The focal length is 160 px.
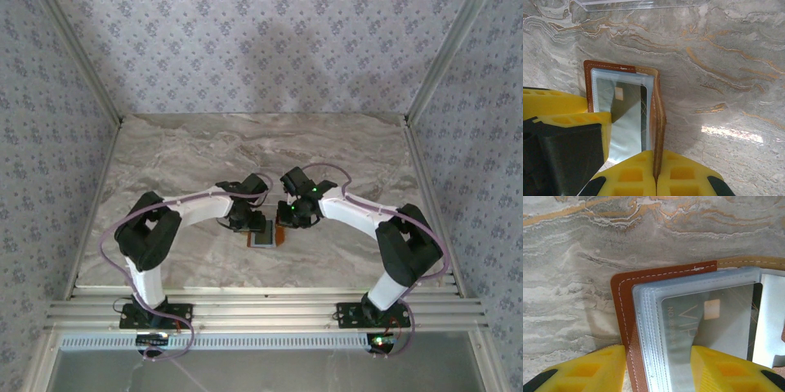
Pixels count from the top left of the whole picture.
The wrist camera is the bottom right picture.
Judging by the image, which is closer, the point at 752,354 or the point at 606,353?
the point at 606,353

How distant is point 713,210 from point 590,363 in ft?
0.31

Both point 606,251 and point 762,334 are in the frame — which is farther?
point 762,334

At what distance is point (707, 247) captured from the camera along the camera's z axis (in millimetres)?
87

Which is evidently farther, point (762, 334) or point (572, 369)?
point (762, 334)

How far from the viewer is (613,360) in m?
0.07

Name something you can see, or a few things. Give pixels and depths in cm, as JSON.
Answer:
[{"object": "dark card", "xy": [755, 318], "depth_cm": 9.3}, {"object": "small pale chip", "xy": [712, 309], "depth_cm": 8.6}, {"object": "pale silver credit card", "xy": [719, 330], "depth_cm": 9.1}]

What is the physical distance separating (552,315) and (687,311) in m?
0.07

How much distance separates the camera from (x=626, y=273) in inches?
3.21

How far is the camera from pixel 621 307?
85mm

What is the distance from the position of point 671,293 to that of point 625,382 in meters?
0.07

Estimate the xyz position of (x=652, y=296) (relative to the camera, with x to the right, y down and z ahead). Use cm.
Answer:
(-0.2, 0.1, 7.9)

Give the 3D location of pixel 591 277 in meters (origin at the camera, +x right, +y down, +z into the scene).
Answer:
(-0.032, -0.008, 0.079)

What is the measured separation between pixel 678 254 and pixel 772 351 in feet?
0.29

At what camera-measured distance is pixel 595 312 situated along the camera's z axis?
0.09 m

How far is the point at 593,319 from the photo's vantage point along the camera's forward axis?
87 mm

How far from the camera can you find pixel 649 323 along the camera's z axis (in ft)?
0.28

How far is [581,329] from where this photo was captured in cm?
8.8
